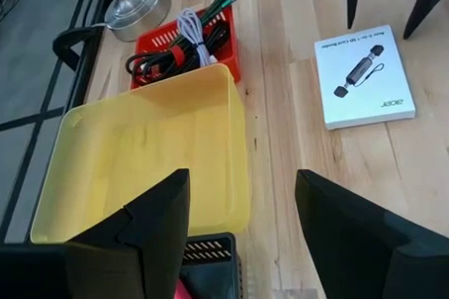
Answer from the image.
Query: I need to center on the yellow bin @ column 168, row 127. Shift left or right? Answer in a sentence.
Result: The answer is left.
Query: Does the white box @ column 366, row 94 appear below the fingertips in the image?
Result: No.
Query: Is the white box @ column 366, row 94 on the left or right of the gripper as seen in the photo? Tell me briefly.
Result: Right, judging by the image.
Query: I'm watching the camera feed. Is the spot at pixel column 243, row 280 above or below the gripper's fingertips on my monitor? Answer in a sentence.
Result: The spot at pixel column 243, row 280 appears below the gripper's fingertips in the picture.
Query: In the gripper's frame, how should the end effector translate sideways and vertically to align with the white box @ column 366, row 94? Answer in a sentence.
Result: The sideways and vertical offset from the gripper's axis to the white box @ column 366, row 94 is 0.145 m to the right and 0.024 m down.
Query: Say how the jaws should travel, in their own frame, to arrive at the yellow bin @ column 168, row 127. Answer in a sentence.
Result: The gripper should go 0.077 m to the left, 0.095 m down and 0.325 m forward.
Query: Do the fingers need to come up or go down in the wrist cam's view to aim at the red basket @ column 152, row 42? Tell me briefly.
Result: Up, as the camera sees it.
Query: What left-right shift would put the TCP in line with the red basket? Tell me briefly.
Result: 0.108 m to the left, more or less.
